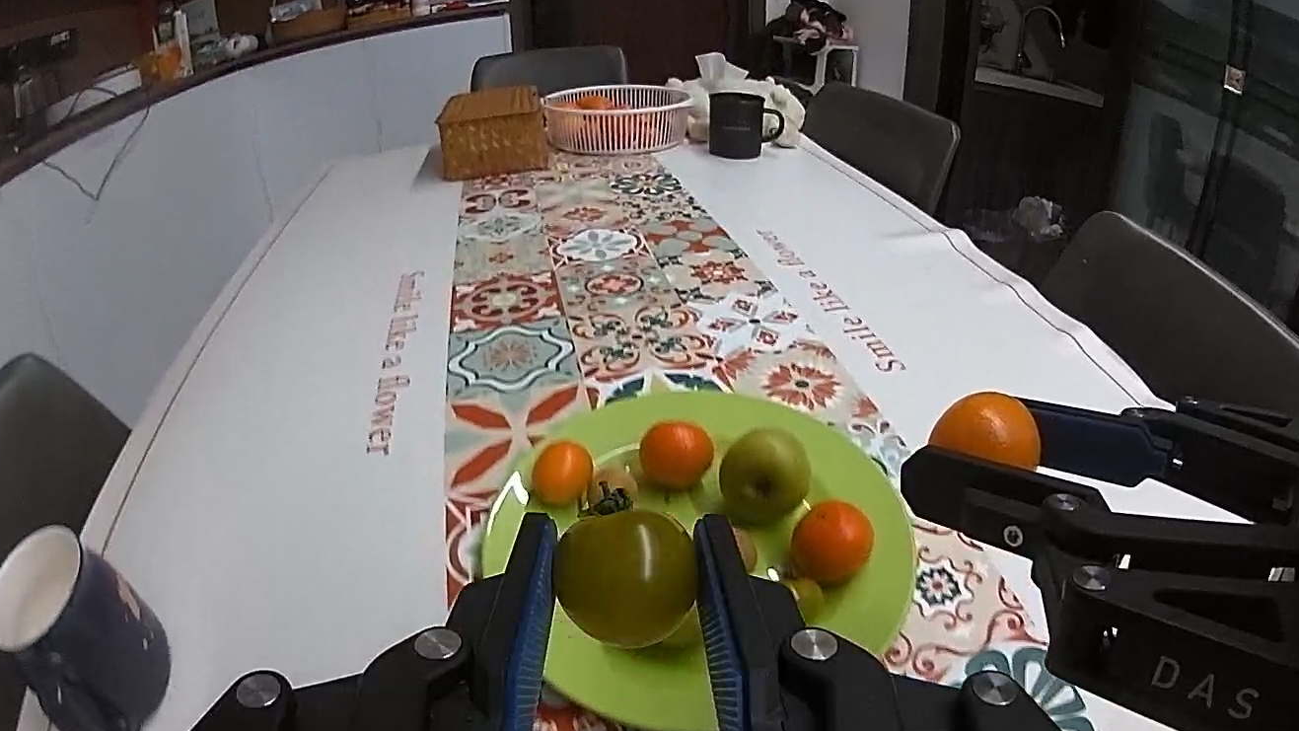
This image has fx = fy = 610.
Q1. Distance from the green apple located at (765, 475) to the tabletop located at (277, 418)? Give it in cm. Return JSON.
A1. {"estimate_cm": 35.7}

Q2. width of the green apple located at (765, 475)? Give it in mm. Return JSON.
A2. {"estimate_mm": 47}

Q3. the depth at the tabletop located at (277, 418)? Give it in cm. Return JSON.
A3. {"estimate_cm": 41.2}

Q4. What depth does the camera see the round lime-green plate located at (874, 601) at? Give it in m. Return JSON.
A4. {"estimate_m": 0.258}

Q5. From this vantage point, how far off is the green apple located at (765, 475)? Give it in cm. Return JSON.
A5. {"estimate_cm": 29.6}

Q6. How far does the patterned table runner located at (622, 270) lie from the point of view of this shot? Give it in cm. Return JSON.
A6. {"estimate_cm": 57.6}

